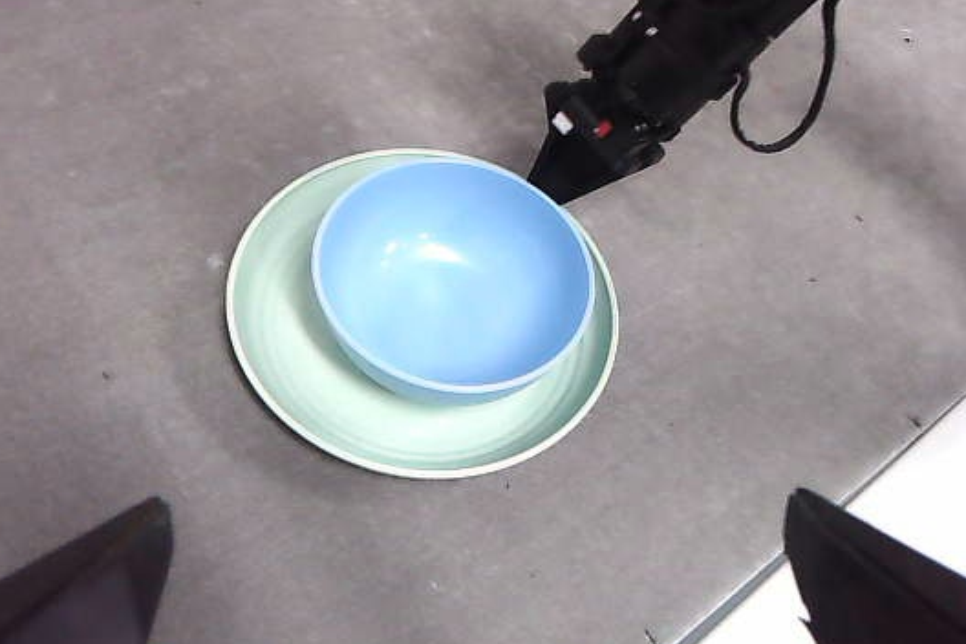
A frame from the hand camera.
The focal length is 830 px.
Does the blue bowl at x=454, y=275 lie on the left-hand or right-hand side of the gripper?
Left
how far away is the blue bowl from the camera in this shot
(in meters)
0.460 metres
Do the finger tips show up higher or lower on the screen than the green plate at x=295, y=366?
Lower
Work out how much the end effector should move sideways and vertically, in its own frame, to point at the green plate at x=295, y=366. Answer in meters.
Left 0.093 metres, then down 0.095 metres
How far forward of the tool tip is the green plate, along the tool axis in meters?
0.269 metres
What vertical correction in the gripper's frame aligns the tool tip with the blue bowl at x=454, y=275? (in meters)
Down 0.068 metres
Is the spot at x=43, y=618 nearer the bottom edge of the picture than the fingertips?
Yes
